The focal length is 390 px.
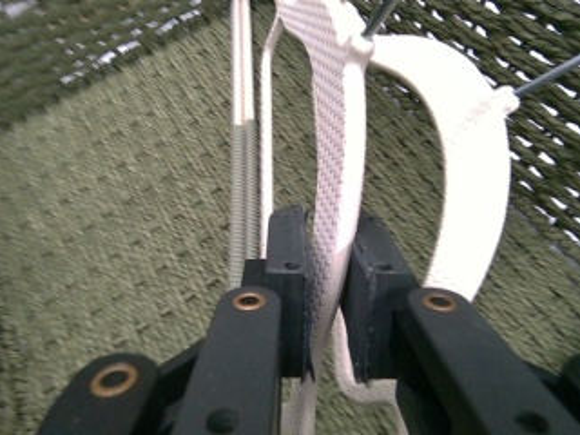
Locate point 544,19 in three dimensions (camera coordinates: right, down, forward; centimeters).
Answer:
(8.9, -7.0, 13.9)

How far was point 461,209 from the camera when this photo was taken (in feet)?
0.291

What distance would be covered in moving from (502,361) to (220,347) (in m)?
0.041

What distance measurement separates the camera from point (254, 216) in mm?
213

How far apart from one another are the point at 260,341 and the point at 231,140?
192 millimetres

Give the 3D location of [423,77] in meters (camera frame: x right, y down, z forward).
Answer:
(0.031, -0.032, 0.091)

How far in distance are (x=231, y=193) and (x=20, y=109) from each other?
0.167m

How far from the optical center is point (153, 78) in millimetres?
267

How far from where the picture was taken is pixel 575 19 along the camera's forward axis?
131 millimetres

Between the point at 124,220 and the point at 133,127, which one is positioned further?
the point at 133,127

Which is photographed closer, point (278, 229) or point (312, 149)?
point (278, 229)

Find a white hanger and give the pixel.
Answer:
[461, 182]

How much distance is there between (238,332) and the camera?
2.43 inches

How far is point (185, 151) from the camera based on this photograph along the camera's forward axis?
9.35 inches

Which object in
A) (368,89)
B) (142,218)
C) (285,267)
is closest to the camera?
(285,267)

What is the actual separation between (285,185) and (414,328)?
0.159 m

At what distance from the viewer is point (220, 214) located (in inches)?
8.49

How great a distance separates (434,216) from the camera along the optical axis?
0.661ft
